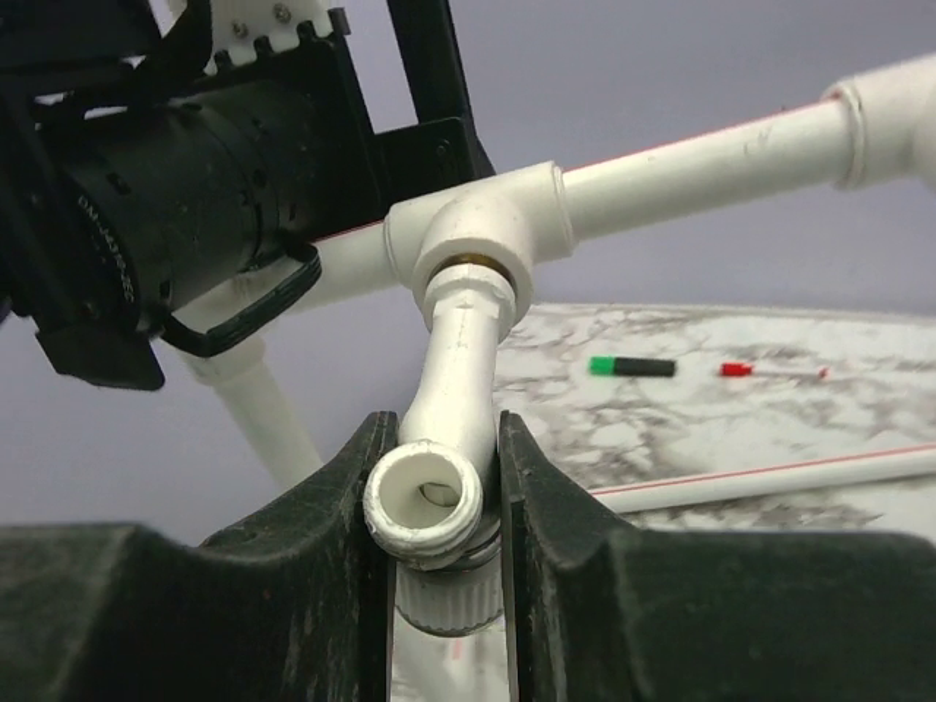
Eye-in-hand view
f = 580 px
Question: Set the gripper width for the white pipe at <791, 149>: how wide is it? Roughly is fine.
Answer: 23 mm

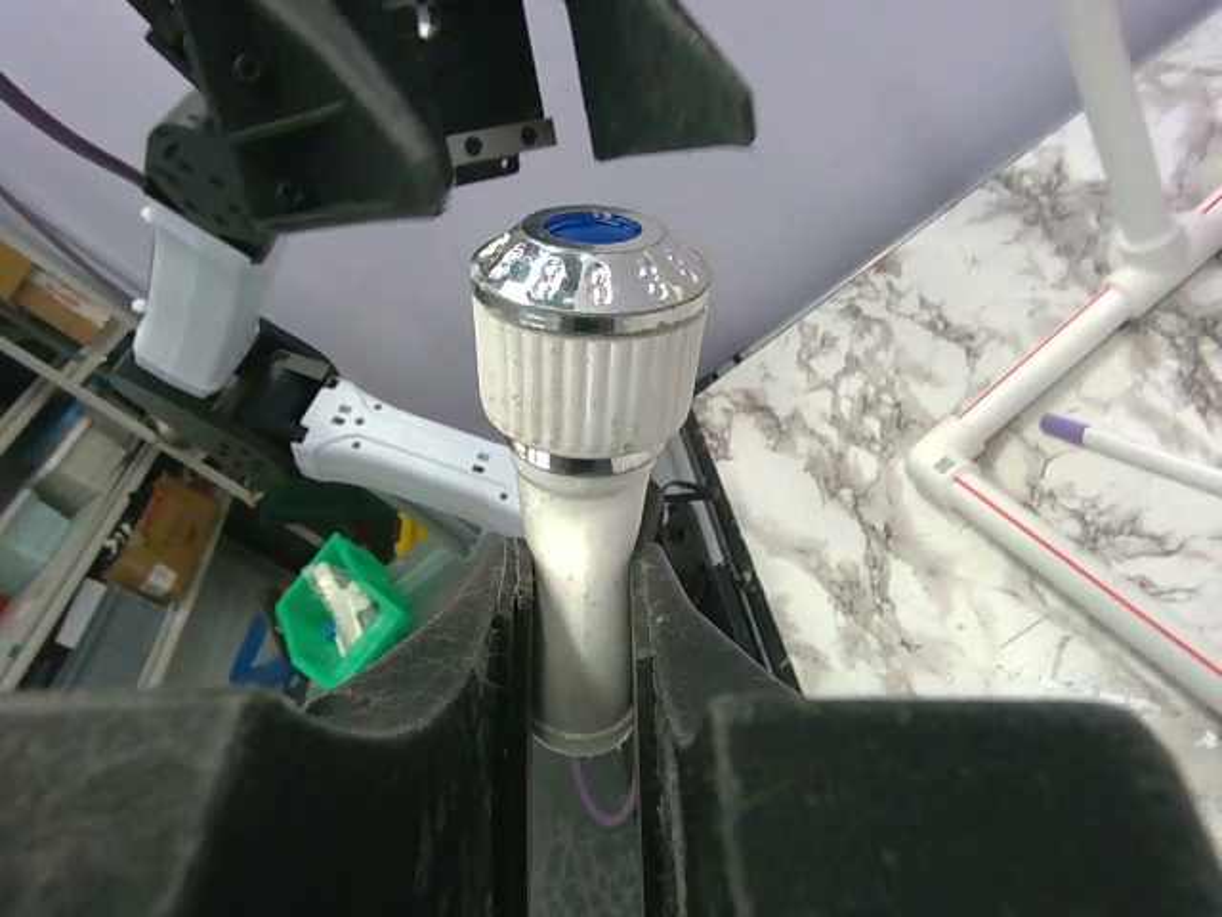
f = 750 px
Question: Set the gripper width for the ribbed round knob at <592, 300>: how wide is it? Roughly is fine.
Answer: 34 mm

